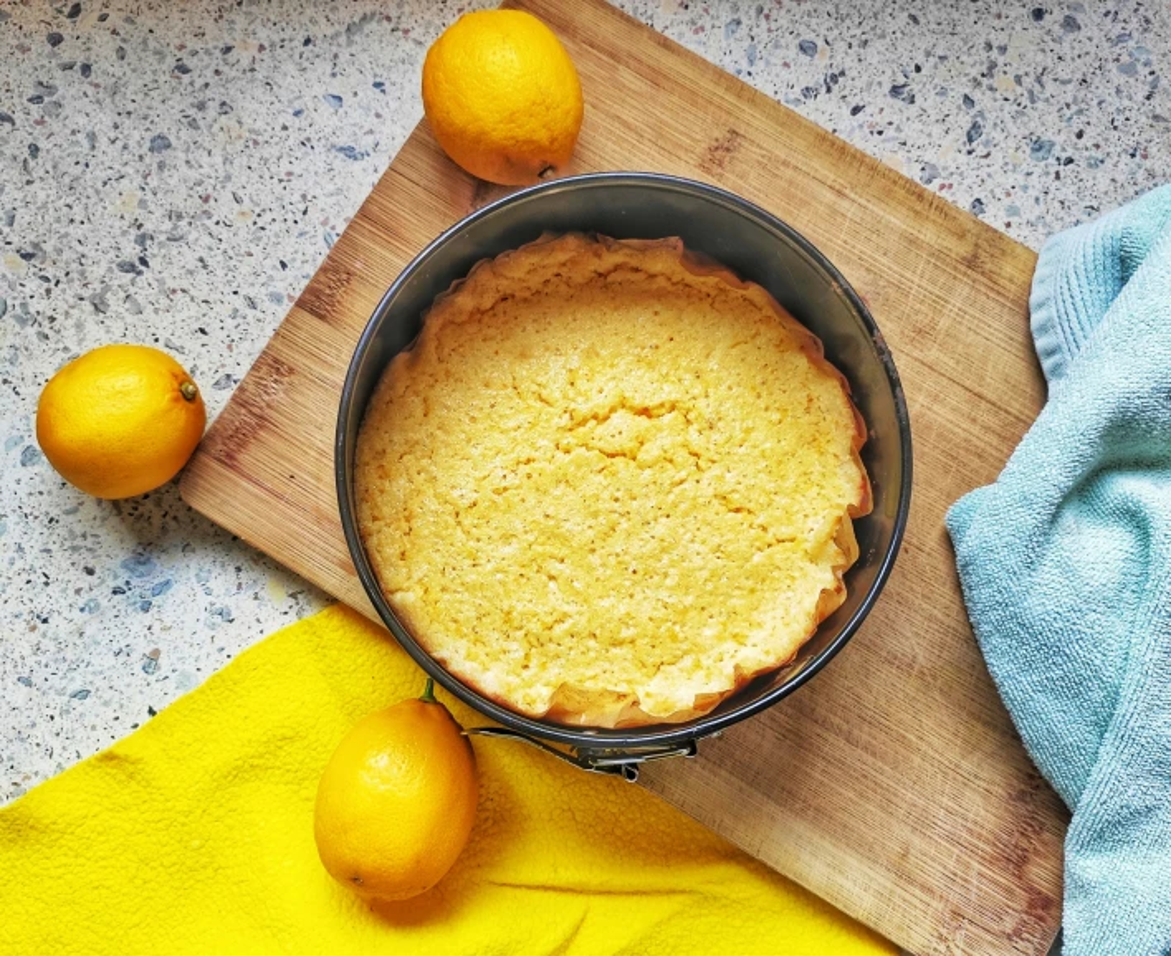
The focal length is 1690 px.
what depth is the golden cake crust at
In cm, please.
Answer:
About 62.1 centimetres from the camera.
Is the camera more than 40 centimetres away from the metal cake pan? Return a boolean.
Answer:
true
Please report the distance between the lens and the lemon at (x=397, y=801). In cm, please.
Answer:
Its depth is about 61.0 centimetres.
For the log: distance between the golden cake crust at (x=609, y=482) and the metal cake pan at (x=751, y=262) (cm)?
Answer:
Roughly 9.7 centimetres.
Give me the range from the camera to the surface at (x=880, y=270). In cm, please.
Answer:
I'd estimate 65.3 centimetres.
